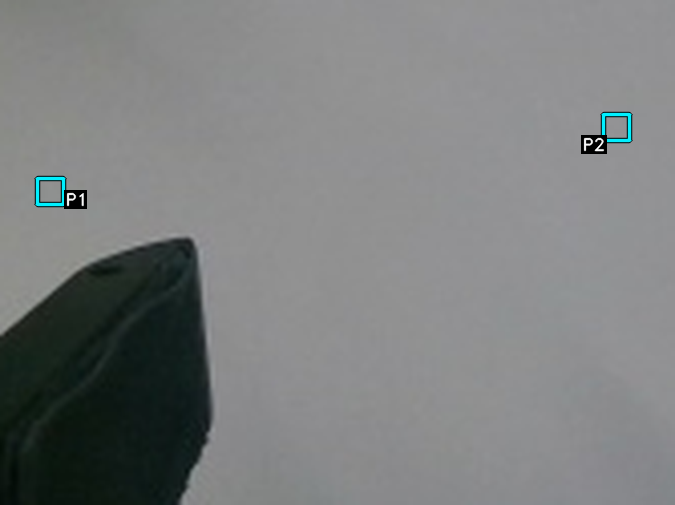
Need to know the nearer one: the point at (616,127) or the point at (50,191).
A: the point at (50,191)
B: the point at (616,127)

A

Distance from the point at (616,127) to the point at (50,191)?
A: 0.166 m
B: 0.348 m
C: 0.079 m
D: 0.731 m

A

